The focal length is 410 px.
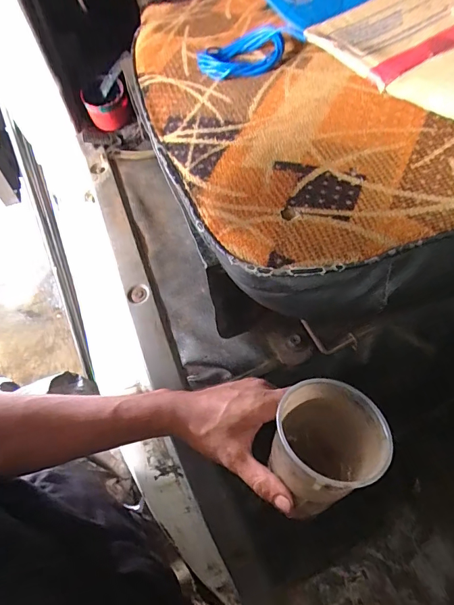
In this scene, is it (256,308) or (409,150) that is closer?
(409,150)

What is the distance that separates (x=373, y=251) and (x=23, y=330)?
1.76 meters

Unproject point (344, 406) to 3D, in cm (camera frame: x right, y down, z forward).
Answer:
(10.9, 9.6, 37.5)

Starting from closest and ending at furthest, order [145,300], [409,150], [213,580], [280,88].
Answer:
1. [409,150]
2. [280,88]
3. [145,300]
4. [213,580]

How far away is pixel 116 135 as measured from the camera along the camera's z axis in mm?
665

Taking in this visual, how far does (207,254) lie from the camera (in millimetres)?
353

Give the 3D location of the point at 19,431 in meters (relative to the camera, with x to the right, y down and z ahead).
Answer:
(-0.191, 0.119, 0.375)

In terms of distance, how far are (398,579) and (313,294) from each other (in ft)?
1.55

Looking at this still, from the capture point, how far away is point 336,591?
20.94 inches

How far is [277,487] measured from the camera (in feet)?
1.15

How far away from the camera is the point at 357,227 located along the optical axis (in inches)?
11.34

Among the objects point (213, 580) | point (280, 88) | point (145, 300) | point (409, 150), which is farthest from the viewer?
point (213, 580)

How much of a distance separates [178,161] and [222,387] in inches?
8.88

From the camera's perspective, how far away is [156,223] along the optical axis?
57.5 cm

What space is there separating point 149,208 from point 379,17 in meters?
0.35

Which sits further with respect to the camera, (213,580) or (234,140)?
(213,580)

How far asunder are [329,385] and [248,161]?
0.665ft

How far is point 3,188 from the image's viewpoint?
40.12 inches

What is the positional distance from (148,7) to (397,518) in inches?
32.20

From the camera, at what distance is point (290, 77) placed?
386mm

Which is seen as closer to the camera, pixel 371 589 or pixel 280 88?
pixel 280 88

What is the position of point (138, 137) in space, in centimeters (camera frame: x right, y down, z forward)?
(-14.6, -27.1, 66.7)

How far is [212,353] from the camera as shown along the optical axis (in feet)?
1.52
